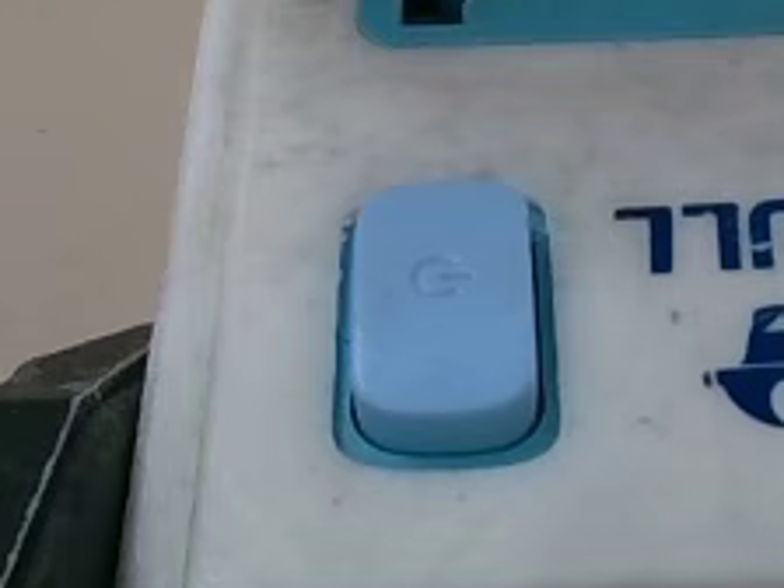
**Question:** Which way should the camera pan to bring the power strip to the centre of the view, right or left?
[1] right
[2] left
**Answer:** [1] right

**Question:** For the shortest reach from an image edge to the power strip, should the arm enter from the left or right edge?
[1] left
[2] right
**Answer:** [2] right

